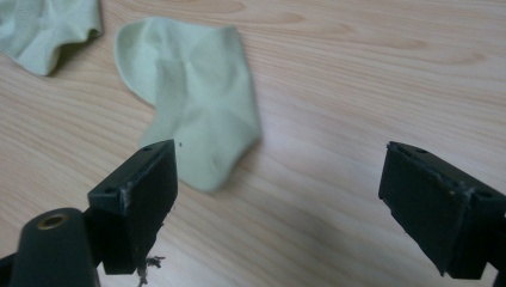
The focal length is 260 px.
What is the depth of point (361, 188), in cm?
13.9
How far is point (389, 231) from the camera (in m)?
0.129
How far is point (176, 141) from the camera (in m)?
0.167
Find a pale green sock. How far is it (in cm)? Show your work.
Location: (181, 63)
Endpoints: (156, 111), (252, 82)
Span in pixels = √((252 - 156)² + (111 - 82)²) = 100 px
Physical span ≈ 7.0 cm
Distance from the camera = focal length · physical span / span in pixels = 260 · 7.0 / 100 = 18.2 cm
